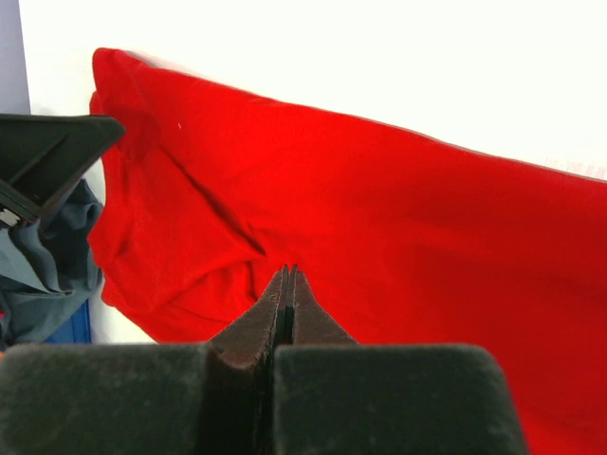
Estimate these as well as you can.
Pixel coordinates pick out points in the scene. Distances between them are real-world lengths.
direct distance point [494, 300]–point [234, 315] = 0.18 m.
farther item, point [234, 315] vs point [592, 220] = Point [234, 315].
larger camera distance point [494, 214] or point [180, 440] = Point [494, 214].
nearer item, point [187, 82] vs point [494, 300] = Point [494, 300].
